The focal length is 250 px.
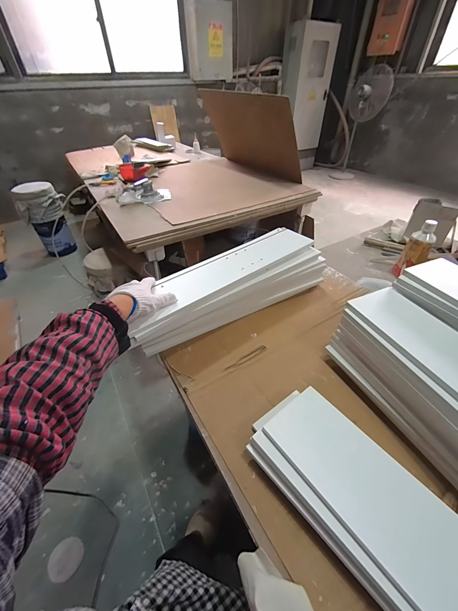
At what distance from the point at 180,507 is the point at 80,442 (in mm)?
589

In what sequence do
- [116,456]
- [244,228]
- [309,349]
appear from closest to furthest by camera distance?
[309,349]
[116,456]
[244,228]

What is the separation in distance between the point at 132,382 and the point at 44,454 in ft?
4.433

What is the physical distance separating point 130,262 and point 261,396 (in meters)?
1.408

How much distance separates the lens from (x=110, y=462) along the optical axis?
46.68 inches

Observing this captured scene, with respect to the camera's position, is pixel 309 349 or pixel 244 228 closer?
pixel 309 349

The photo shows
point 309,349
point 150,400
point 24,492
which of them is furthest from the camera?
point 150,400

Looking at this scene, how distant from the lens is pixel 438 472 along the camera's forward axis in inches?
16.84

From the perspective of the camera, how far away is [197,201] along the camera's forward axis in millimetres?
2032

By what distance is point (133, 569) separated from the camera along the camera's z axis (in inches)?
36.20

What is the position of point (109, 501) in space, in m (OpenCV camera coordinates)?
(-0.507, 0.829, 1.073)

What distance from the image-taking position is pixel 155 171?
6.858ft

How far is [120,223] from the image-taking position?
155.9 centimetres

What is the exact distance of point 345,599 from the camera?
0.323 metres

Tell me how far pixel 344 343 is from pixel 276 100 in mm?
1539

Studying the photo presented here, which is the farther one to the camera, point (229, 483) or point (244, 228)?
point (244, 228)

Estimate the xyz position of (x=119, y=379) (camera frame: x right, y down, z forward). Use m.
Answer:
(-0.646, 0.436, 1.497)

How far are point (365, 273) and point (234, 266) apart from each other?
21.08 inches

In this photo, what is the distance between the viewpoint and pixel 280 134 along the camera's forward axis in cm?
163.2

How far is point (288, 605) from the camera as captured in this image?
0.311m

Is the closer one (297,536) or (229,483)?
(297,536)

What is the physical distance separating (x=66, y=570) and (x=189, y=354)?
40.55 inches

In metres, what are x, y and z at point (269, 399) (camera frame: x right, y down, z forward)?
(0.085, 0.196, 0.531)
